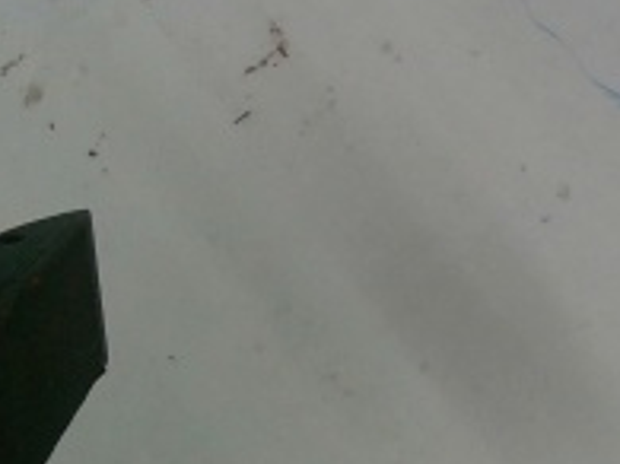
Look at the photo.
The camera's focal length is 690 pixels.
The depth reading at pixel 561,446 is eighteen centimetres.
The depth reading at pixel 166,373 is nineteen centimetres.
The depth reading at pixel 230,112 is eighteen centimetres.
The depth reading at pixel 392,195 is eighteen centimetres.
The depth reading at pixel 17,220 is nineteen centimetres.
